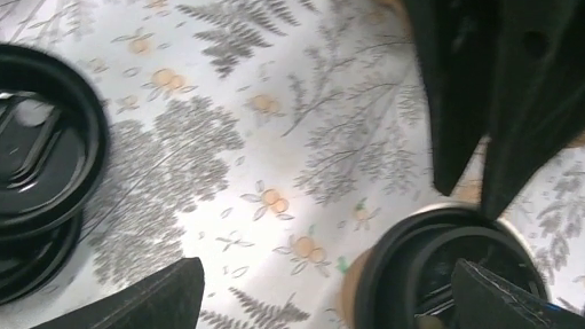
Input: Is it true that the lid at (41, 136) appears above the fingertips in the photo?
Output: yes
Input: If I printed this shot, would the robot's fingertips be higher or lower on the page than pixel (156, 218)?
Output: lower
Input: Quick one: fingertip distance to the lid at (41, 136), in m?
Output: approx 0.157 m
